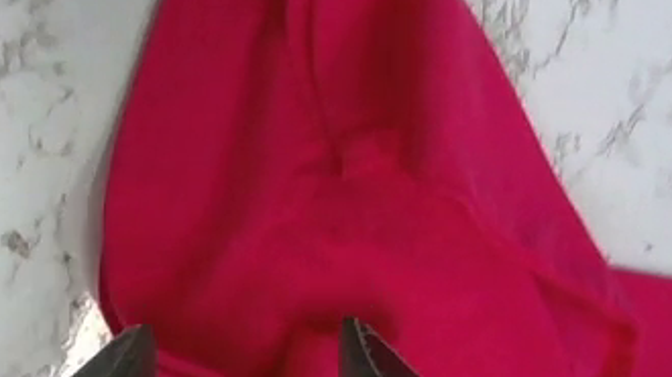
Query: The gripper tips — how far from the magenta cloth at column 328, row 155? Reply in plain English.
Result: About 12.7 centimeters from the magenta cloth.
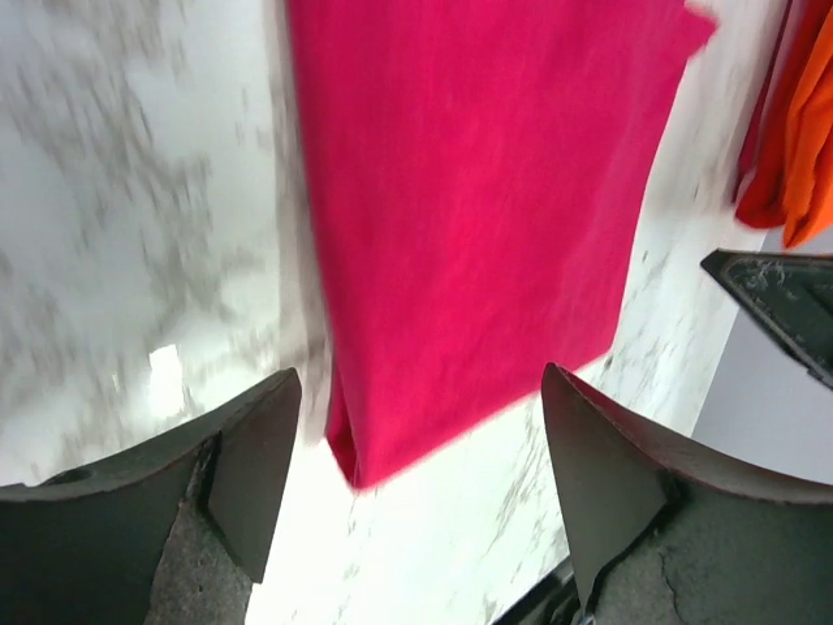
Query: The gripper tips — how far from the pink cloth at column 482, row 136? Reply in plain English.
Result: About 10.1 centimeters from the pink cloth at column 482, row 136.
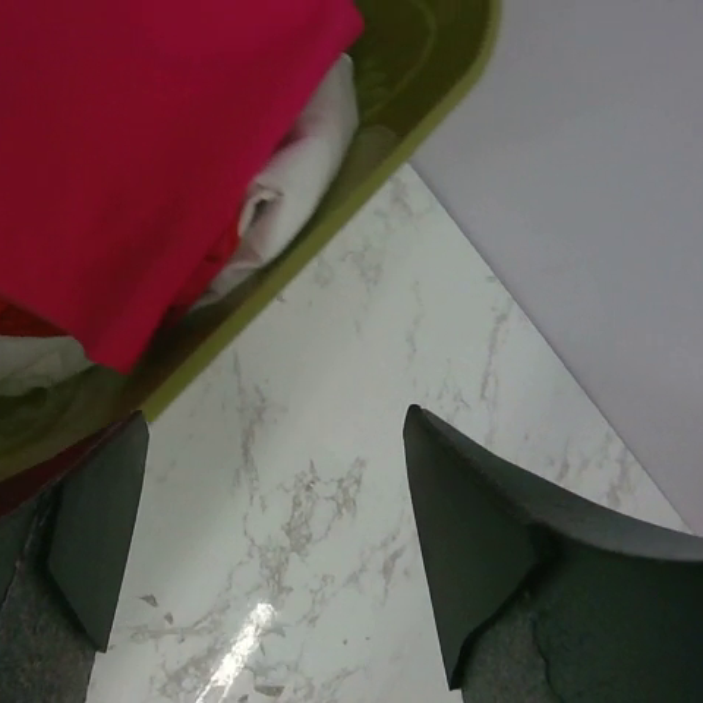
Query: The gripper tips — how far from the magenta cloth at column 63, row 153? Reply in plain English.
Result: About 14.1 centimeters from the magenta cloth.
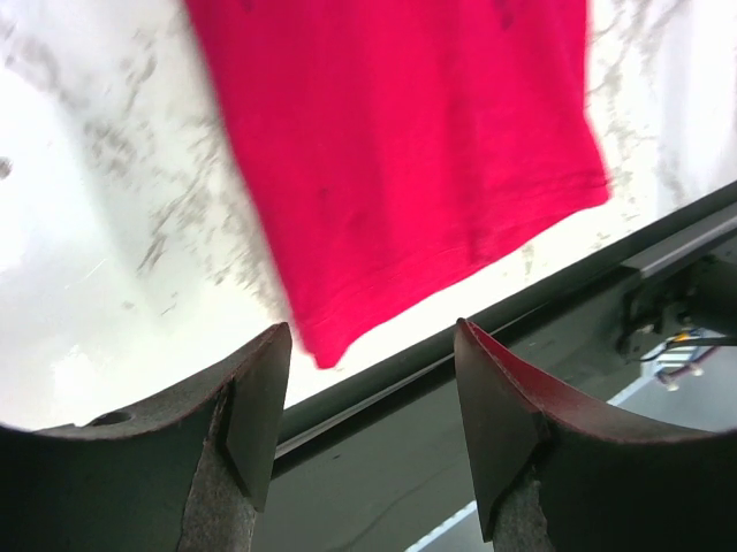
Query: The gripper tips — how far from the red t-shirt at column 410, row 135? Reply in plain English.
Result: About 11.2 centimeters from the red t-shirt.
